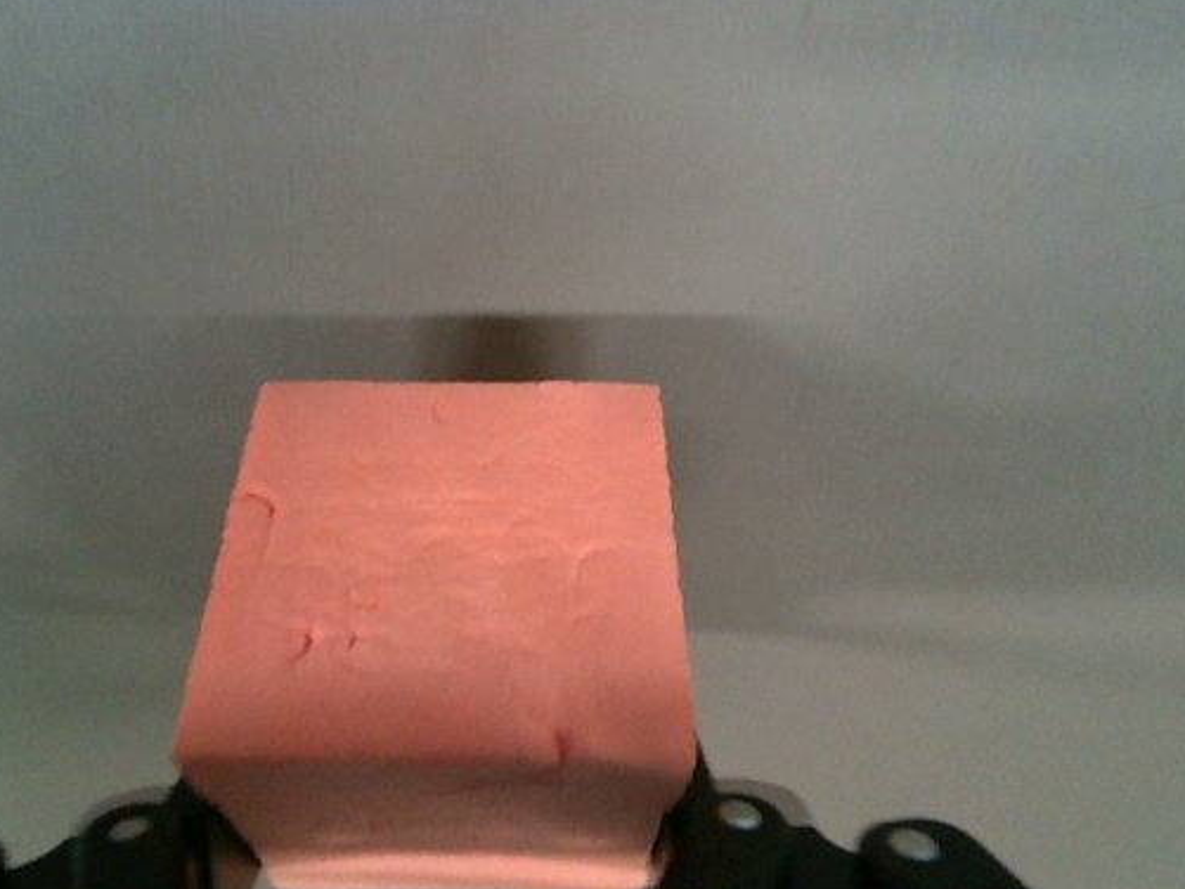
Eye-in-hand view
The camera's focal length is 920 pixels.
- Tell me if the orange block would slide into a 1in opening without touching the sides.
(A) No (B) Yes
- (A) No
